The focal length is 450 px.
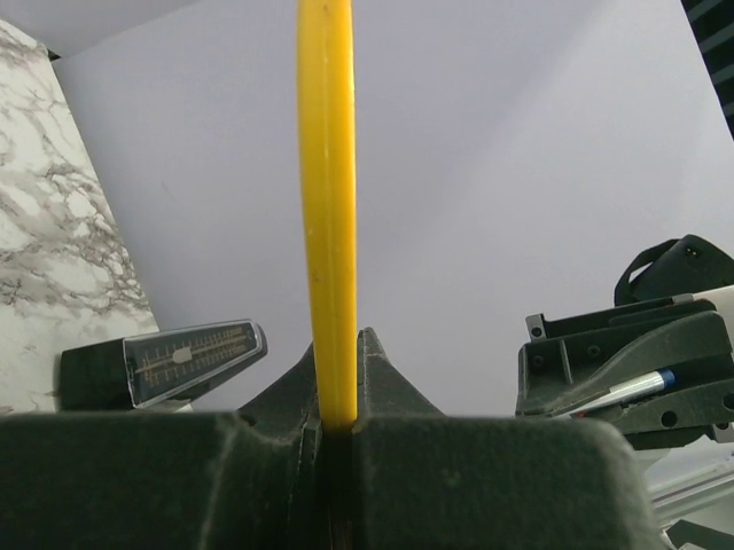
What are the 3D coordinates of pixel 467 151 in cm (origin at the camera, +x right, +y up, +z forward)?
(15.7, 20.7, 72.1)

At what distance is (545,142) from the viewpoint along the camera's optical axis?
0.716 meters

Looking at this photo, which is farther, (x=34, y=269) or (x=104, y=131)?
(x=104, y=131)

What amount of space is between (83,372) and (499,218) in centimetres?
60.5

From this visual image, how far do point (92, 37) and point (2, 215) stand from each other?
409 millimetres

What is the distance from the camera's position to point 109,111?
0.731 m

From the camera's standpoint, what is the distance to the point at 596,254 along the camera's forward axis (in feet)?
2.378

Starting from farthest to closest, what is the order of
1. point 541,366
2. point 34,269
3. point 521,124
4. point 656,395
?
point 521,124 → point 34,269 → point 541,366 → point 656,395

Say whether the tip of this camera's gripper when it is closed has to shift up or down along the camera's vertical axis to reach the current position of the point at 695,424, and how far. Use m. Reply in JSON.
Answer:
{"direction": "down", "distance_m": 0.051}

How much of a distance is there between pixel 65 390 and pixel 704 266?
22.71 inches

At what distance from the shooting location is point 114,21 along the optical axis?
0.704 metres

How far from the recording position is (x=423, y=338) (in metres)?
0.743

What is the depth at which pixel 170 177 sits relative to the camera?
0.735m

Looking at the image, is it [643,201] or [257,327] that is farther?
[643,201]

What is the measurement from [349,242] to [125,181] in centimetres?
79.7

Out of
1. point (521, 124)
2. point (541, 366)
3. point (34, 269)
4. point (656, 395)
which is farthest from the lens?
point (521, 124)

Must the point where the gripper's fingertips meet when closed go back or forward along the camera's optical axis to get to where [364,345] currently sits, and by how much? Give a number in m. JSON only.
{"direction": "back", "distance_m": 0.025}

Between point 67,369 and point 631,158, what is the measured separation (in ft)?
2.713

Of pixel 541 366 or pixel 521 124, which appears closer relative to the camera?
pixel 541 366

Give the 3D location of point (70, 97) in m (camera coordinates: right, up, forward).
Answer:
(-0.491, 0.299, 0.727)

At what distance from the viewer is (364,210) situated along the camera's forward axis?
0.731 metres

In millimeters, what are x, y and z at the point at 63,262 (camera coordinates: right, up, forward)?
(-372, 21, 539)

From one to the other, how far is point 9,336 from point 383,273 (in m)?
0.486

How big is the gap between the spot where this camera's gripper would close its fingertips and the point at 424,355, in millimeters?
614

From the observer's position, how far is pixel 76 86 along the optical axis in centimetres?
72.9

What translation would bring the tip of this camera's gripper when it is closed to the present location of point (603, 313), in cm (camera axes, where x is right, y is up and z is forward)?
(14.2, 0.0, 11.0)

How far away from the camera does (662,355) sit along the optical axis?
0.719 ft
